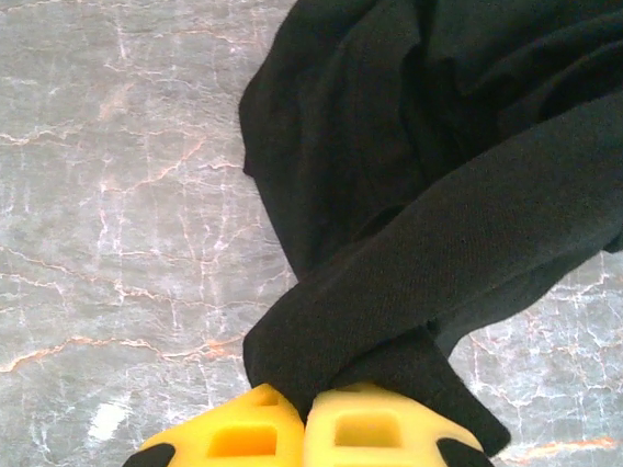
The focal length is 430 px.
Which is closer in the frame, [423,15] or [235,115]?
[423,15]

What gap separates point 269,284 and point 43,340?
4.84 inches

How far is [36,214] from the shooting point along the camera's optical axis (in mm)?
225

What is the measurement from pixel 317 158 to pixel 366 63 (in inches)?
2.07

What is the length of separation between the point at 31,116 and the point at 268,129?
0.420 feet

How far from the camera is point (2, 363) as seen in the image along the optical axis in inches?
8.69

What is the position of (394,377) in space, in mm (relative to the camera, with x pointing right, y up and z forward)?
(16, -28, 83)

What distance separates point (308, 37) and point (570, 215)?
178 millimetres

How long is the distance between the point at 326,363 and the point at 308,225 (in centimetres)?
14.0

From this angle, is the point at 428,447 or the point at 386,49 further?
the point at 386,49

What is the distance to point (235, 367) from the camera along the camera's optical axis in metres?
0.233

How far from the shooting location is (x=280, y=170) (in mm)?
228

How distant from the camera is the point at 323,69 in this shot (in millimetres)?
226

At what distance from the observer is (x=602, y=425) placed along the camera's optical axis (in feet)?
0.832

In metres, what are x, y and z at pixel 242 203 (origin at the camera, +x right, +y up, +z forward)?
(-0.038, 0.017, 0.237)

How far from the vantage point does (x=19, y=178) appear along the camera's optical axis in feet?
0.737

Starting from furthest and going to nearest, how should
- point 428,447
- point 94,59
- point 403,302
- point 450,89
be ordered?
point 94,59, point 450,89, point 403,302, point 428,447

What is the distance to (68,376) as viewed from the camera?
0.224 metres

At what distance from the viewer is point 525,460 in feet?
0.815

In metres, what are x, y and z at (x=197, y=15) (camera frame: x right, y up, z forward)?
(-0.063, 0.121, 0.237)

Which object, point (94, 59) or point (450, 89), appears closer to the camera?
point (450, 89)

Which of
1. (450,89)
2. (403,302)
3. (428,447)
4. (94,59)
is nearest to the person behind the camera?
(428,447)
